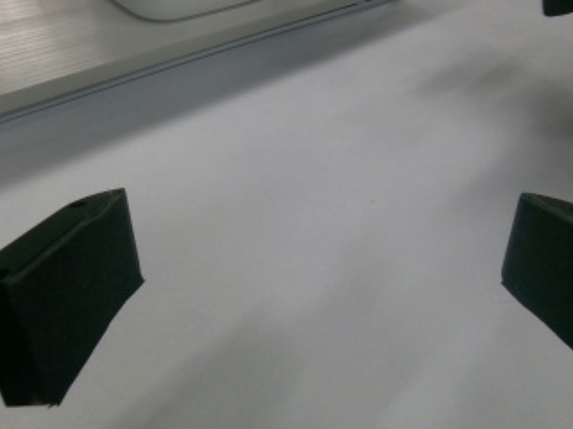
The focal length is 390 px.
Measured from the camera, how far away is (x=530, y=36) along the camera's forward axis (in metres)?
0.338

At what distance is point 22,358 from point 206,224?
4.35 inches

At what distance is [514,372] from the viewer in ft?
0.469

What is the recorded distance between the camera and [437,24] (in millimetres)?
332

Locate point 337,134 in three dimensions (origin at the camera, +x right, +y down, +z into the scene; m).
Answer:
(0.029, -0.045, 0.220)

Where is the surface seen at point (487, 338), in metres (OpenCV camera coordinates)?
(0.079, 0.049, 0.151)

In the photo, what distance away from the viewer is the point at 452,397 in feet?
0.442

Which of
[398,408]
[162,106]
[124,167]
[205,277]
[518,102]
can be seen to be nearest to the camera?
[398,408]

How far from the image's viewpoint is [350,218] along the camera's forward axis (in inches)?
7.17

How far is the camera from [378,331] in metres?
0.148

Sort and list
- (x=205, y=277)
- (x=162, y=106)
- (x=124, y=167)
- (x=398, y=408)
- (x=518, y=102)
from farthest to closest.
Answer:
1. (x=518, y=102)
2. (x=162, y=106)
3. (x=124, y=167)
4. (x=205, y=277)
5. (x=398, y=408)

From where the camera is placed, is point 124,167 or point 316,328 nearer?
point 316,328

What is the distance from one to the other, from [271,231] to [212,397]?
71 mm

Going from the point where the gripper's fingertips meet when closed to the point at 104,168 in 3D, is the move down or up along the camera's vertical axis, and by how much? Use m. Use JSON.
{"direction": "up", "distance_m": 0.023}

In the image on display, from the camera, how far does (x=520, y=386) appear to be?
0.140 metres

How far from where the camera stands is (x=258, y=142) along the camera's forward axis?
0.685ft

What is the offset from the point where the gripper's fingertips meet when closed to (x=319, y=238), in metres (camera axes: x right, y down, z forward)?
(0.003, 0.009, 0.061)

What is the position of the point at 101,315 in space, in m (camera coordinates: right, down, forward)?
(-0.038, 0.021, 0.079)

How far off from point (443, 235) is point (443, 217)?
0.038ft

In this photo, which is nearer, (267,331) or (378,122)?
(267,331)

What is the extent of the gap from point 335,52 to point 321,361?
22.2 cm

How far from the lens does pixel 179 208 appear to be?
174 millimetres

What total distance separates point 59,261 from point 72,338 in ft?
0.048

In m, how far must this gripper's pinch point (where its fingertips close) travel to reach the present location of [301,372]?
0.058

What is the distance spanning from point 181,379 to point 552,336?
0.145 m

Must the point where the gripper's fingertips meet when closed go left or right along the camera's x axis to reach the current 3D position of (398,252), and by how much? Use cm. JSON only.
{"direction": "right", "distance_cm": 3.8}
